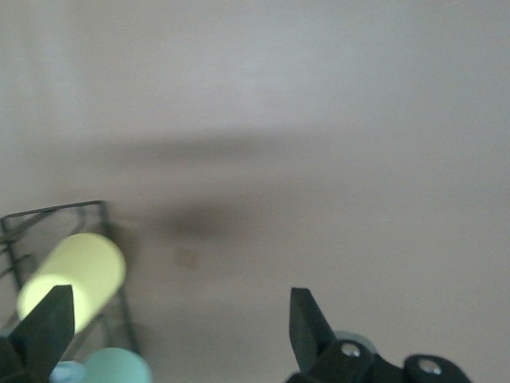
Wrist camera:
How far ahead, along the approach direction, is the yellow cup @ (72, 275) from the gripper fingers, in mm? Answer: 151 millimetres
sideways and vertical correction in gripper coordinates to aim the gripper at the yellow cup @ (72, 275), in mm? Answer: left 108 millimetres / down 57 millimetres
